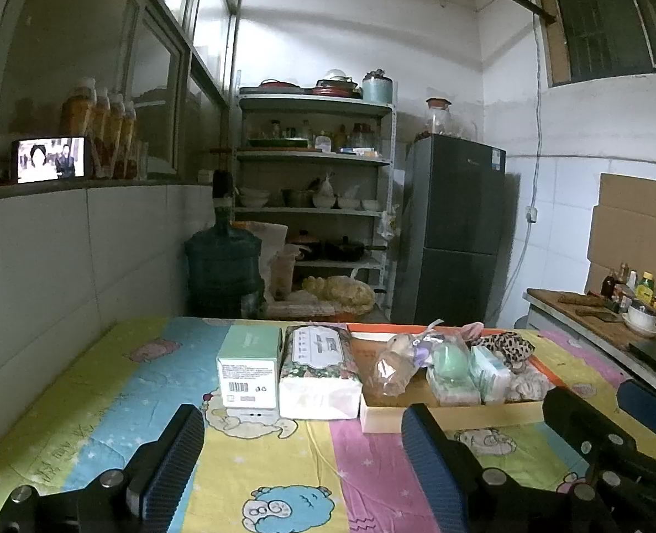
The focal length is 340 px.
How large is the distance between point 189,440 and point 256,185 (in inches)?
91.79

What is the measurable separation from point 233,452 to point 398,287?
2.246m

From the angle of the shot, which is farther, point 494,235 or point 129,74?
point 494,235

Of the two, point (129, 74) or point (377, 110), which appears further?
point (377, 110)

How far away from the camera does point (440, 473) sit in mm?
76

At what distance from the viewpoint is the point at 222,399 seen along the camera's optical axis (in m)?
0.345

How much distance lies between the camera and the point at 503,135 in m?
2.247

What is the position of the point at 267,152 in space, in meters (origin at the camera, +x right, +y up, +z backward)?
(-0.366, 0.724, -2.022)

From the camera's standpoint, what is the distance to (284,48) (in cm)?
220.6

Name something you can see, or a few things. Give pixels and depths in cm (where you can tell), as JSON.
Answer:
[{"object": "mint-green carton", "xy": [249, 369], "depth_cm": 34.0}, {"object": "water jug", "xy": [222, 273]}, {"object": "floral tissue pack", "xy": [319, 375], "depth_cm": 33.1}, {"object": "shelf rack", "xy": [313, 153], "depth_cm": 206.3}]

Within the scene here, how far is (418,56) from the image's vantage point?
233.2 centimetres

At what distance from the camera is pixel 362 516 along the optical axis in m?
0.217

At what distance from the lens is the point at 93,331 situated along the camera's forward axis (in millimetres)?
486

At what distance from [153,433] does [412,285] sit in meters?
2.060

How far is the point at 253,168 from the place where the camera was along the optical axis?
2260 mm

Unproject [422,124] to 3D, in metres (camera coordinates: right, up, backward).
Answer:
(0.746, 1.136, -2.448)

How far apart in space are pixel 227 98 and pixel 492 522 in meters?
2.475
